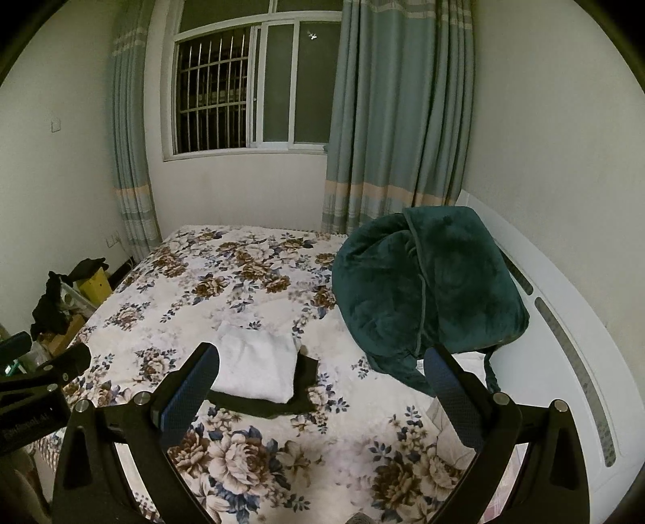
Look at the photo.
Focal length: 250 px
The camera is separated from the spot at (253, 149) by 151.9 centimetres.
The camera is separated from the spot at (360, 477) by 46.9 centimetres.
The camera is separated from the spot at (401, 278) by 89.1 centimetres.
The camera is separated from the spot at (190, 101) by 142.2 centimetres.
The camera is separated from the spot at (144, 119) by 129.1 centimetres.
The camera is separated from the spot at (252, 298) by 100.8 centimetres.
